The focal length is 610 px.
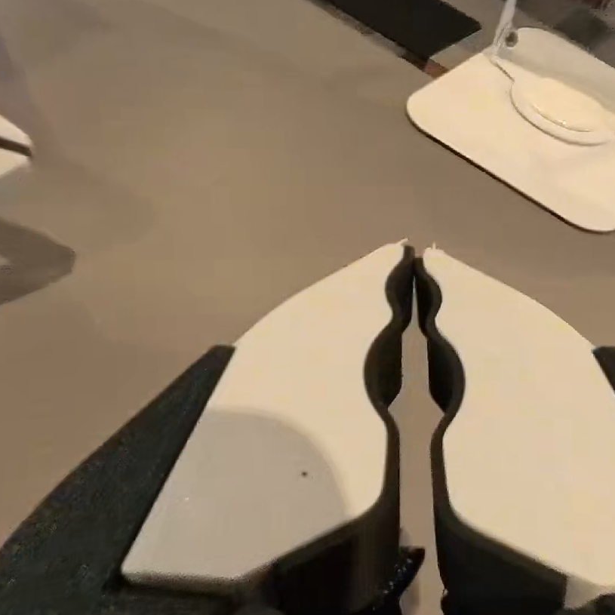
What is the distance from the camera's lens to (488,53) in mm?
470

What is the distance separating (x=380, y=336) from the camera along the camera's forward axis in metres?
0.097

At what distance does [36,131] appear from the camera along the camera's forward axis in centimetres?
35.1

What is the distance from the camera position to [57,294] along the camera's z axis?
0.944 ft

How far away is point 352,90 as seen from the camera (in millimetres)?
418

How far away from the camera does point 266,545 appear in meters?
0.068

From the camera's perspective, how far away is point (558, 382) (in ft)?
0.272

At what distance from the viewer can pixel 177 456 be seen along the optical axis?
81mm
